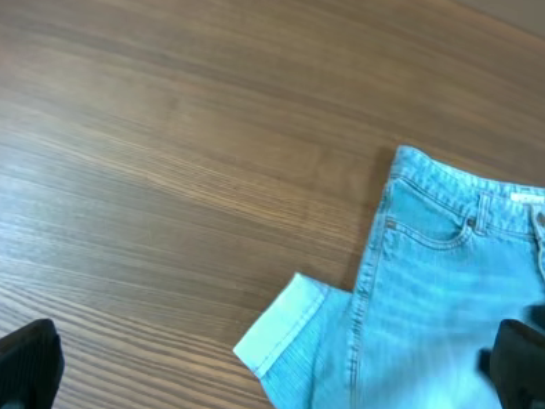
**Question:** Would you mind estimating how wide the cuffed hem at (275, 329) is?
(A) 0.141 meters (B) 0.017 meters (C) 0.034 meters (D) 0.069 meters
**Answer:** C

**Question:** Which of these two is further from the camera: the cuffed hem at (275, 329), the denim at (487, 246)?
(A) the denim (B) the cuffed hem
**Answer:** A

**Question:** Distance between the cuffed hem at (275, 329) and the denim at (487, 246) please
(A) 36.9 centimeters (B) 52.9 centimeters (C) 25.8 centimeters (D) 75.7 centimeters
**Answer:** C

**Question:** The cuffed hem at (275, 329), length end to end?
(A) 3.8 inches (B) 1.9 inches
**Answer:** A

